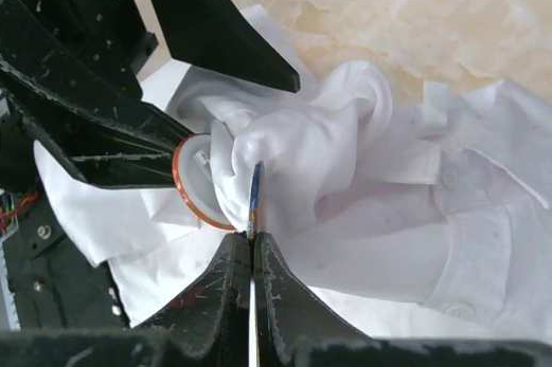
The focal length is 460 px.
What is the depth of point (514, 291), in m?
0.261
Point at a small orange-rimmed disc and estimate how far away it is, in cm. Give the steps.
Position in the image: (190, 168)
Endpoints: (186, 138), (209, 223)
Size in the image = √((209 - 186)² + (223 - 138)²) = 88 px
True size ≈ 3.5 cm
Distance from the camera = focal length · true size / size in the image = 460 · 3.5 / 88 = 18.3 cm
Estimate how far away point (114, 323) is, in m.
0.403
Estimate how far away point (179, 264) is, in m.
0.383
